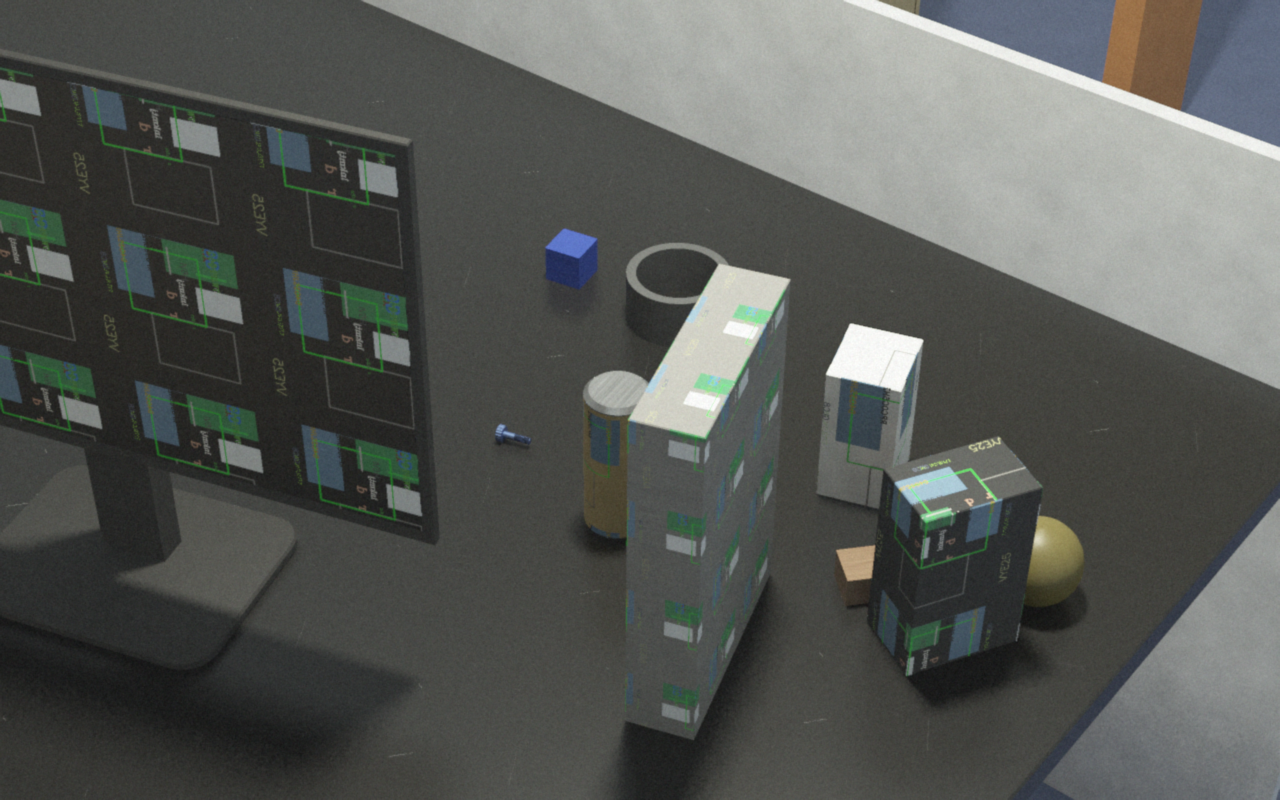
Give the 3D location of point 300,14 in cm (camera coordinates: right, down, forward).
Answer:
(-37.5, -42.5, 232.4)

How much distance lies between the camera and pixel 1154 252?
199.9cm

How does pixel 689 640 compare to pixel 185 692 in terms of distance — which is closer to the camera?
pixel 689 640

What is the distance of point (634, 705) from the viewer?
150.4 centimetres

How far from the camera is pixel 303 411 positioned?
145.4 centimetres

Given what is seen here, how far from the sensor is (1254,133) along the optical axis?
3.614 meters

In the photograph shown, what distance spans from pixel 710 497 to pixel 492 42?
1.190m

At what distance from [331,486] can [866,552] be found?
417mm

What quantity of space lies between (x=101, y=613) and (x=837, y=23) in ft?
3.151

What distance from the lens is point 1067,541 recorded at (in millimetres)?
1578

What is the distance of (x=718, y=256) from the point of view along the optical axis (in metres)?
1.888

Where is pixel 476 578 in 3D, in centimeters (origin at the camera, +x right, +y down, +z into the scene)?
(-12.7, 13.8, 163.1)

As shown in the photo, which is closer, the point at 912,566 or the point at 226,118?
the point at 226,118

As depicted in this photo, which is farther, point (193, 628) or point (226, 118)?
point (193, 628)

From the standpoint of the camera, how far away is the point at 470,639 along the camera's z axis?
158.0 centimetres

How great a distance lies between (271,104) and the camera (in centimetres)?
217.5

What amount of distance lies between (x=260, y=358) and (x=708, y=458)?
1.059 ft

